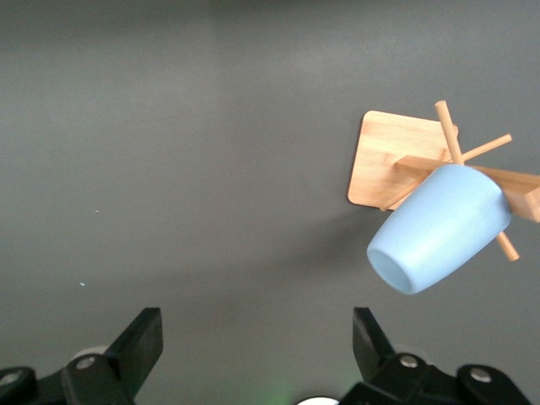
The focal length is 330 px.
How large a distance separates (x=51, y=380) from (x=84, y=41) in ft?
2.059

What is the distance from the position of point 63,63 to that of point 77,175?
198 millimetres

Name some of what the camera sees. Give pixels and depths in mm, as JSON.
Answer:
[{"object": "cup", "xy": [439, 229], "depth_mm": 264}]

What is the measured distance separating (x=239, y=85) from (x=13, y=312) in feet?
2.122

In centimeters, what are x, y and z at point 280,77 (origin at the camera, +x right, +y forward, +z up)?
(1.4, 55.7, 21.6)

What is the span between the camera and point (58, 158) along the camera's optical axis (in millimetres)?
603

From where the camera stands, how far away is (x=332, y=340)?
2.077 feet

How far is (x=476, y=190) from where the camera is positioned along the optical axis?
266 mm

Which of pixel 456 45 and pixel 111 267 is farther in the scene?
pixel 111 267

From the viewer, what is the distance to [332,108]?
22.06 inches

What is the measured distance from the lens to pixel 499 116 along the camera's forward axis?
54.6 cm

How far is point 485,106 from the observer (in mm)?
545

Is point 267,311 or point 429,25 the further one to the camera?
point 267,311

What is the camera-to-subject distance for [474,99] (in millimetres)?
544

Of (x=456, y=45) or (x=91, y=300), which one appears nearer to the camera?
(x=456, y=45)

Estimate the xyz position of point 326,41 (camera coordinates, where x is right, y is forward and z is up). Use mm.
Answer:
(91, 543, 271)

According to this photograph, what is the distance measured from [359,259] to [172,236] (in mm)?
351

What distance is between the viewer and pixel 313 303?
2.042ft
